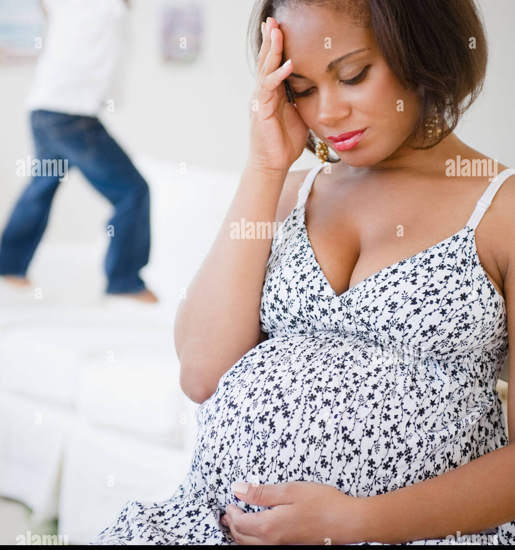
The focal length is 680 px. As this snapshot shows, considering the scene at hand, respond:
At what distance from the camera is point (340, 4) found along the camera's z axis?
894 mm

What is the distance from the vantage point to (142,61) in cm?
345

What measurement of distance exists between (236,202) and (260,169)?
0.06 metres

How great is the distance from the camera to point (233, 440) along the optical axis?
2.98 feet

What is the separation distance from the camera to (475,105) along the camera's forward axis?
2.43m

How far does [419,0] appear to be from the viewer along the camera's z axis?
0.90 meters

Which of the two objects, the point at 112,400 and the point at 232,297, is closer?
the point at 232,297

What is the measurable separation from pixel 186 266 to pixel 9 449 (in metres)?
0.81

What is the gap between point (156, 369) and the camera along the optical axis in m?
1.88

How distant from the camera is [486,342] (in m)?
0.91

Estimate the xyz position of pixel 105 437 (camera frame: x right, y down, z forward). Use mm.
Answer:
(-424, 451, 1910)

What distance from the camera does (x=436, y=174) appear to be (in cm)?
100

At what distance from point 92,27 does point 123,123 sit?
60 cm

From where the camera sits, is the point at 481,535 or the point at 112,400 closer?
the point at 481,535

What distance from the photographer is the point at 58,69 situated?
3000mm

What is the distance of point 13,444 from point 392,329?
1.64 meters

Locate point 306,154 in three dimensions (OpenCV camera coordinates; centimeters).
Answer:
(21, -52, 294)

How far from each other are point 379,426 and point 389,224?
29 centimetres

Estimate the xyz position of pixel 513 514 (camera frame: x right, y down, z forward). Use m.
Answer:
(0.31, 0.29, 0.83)

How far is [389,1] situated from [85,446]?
150cm

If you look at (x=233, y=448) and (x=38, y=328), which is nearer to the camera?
(x=233, y=448)
